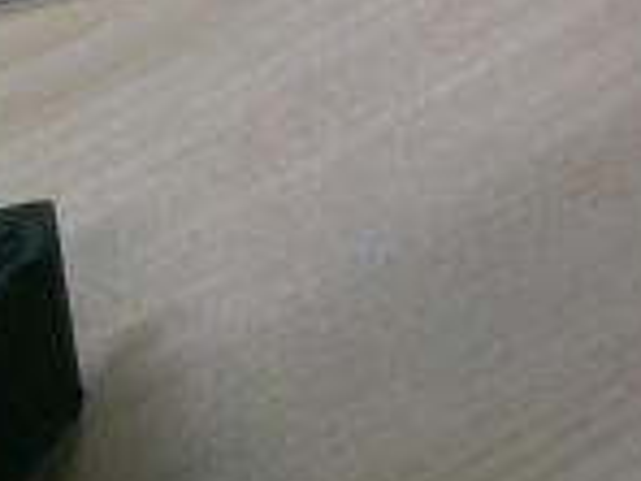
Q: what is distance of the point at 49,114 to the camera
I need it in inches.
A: 4.7in from the camera.
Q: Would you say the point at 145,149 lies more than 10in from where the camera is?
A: No
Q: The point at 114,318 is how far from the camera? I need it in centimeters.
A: Somewhere near 10.9cm.
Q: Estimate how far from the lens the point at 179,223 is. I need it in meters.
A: I'd say 0.112m.
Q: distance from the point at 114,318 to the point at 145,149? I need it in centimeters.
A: Approximately 2.1cm.
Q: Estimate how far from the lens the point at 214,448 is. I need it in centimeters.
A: It's about 10.2cm away.
